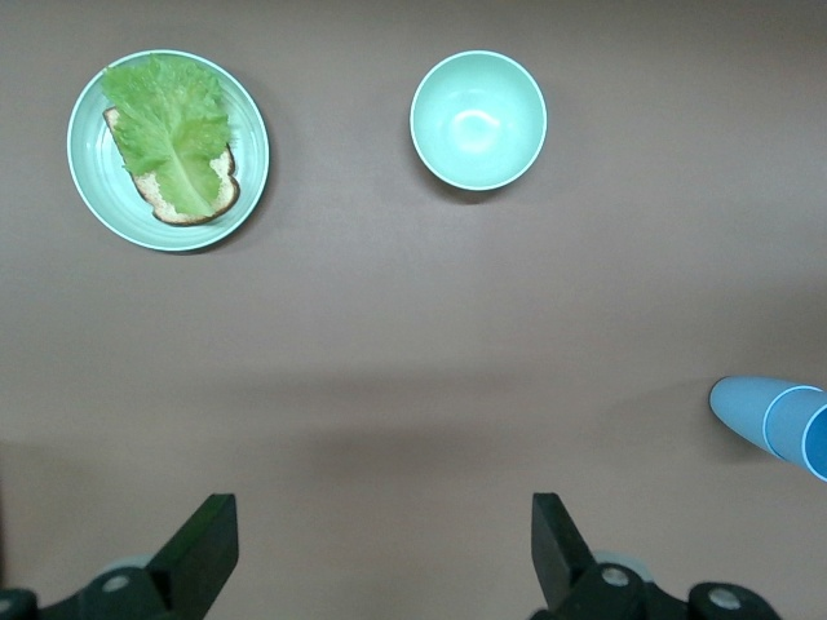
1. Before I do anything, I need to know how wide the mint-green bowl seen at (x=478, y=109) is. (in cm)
13.1 centimetres, roughly.
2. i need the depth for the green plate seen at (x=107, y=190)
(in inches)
20.1 inches from the camera.
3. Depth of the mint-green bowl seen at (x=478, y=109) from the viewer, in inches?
I'd say 20.6 inches.
